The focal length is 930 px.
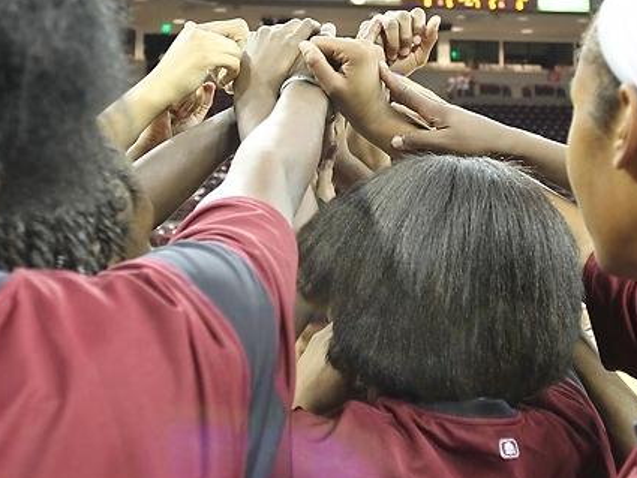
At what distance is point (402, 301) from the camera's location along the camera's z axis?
116 centimetres

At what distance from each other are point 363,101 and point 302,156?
1.01ft

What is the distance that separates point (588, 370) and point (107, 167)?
78 centimetres

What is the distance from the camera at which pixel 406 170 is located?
50.5 inches

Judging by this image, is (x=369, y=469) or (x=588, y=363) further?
(x=588, y=363)

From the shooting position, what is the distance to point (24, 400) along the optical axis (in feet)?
2.56

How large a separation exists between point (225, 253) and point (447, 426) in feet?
1.23

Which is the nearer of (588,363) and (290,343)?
(290,343)

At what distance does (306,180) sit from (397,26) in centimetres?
61

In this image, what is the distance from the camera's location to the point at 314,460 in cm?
108

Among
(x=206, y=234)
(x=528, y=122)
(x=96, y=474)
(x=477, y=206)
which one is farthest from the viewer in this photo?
(x=528, y=122)

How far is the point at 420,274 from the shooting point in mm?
1165

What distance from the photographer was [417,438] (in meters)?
1.12

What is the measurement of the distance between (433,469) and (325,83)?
25.1 inches

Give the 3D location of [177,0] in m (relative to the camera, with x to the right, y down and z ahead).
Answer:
(-2.73, -4.62, 17.83)

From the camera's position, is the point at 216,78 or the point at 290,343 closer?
the point at 290,343

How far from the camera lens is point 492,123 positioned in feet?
5.25

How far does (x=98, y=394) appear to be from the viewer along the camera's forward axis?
0.81m

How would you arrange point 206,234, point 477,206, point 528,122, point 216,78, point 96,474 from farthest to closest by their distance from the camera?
point 528,122, point 216,78, point 477,206, point 206,234, point 96,474

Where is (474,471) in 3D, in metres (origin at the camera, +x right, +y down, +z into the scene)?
(0.19, 0.28, 1.14)

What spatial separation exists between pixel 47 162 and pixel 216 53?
2.14ft

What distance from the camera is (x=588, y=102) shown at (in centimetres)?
103

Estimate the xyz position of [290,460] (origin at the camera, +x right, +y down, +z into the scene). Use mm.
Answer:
(-33, 255, 1075)
